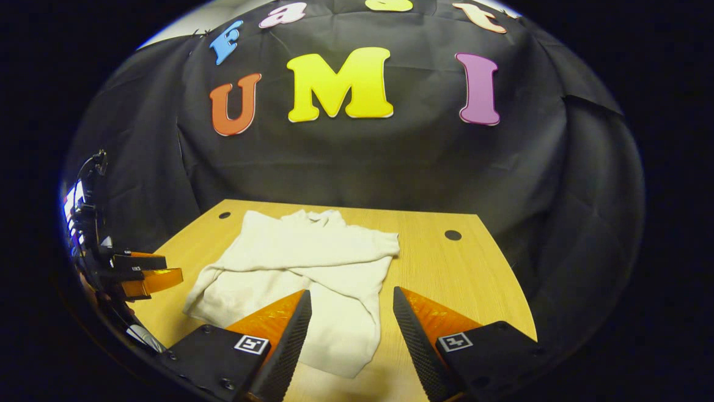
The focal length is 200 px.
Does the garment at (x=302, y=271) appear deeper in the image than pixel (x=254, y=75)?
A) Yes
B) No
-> B)
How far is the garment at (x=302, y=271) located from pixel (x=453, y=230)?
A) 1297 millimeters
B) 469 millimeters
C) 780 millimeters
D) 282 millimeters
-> B)
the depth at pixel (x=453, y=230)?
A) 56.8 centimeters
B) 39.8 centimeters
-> A)
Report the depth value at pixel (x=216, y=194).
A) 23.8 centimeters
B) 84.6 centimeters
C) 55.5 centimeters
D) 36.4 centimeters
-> B)
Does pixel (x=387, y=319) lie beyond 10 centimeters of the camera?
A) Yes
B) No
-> A)
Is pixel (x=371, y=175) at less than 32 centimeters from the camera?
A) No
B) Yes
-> A)
